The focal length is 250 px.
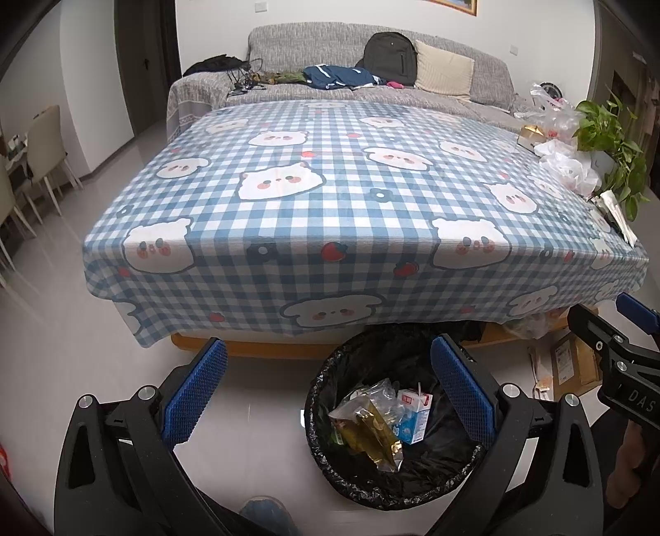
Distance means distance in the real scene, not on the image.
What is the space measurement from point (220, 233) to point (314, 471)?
0.542m

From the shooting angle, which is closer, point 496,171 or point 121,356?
point 496,171

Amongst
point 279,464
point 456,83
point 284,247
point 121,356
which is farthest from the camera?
point 456,83

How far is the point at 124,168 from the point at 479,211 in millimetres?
2861

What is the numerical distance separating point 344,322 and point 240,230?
0.188 m

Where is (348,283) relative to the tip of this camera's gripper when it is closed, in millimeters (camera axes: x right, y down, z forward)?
(23, -22, 140)

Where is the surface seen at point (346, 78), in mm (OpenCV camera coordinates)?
(100, -1035, 1076)

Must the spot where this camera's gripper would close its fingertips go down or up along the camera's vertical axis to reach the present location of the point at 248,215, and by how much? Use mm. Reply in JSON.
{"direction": "up", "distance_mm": 91}

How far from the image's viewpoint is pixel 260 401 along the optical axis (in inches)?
21.48

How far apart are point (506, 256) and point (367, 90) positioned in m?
1.178

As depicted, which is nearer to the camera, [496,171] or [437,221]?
[437,221]

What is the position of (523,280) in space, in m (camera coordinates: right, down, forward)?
(0.274, 0.014, 0.277)

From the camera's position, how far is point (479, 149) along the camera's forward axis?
1.390 ft

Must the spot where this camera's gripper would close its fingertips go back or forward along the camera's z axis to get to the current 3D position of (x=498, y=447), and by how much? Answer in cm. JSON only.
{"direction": "back", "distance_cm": 8.9}

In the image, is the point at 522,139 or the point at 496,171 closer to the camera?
the point at 496,171

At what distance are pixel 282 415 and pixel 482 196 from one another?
1.958 ft

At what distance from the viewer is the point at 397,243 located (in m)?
0.229

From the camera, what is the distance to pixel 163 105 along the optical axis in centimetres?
242.3

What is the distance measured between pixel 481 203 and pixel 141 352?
0.895 m

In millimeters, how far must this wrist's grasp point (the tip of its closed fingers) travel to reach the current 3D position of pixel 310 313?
183

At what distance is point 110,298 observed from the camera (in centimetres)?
26.2

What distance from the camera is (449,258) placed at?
0.243 metres

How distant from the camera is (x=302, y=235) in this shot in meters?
0.227

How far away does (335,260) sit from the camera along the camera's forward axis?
0.242 meters

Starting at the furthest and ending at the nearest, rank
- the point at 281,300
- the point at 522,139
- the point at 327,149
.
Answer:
the point at 522,139 → the point at 327,149 → the point at 281,300

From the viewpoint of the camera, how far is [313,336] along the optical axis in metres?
0.439

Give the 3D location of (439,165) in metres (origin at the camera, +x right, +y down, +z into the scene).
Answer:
(0.174, -0.164, 0.342)
